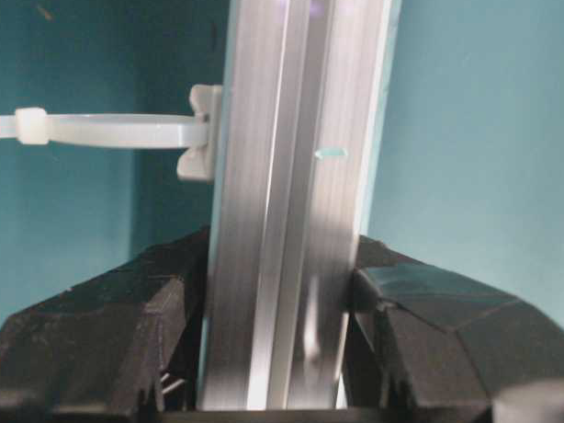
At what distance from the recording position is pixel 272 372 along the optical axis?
0.119 m

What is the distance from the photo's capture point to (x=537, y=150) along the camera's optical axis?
19.0 cm

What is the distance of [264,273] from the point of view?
0.378 ft

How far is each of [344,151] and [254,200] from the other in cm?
2.0

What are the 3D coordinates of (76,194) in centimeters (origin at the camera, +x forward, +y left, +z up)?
(18.4, 6.5, 0.5)

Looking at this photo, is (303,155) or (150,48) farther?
(150,48)

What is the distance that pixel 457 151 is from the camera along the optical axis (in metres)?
0.190

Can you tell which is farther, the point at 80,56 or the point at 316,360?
the point at 80,56

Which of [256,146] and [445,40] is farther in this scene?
[445,40]

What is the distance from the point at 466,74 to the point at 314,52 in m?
0.093

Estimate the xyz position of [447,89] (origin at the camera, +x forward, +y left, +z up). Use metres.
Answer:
(0.185, -0.052, 0.038)

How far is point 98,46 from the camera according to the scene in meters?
0.174

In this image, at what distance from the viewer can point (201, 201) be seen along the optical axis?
189 mm

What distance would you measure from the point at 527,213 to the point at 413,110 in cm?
5.2

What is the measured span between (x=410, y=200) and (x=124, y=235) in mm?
94

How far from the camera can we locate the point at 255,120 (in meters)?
0.109

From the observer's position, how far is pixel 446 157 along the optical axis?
0.190m
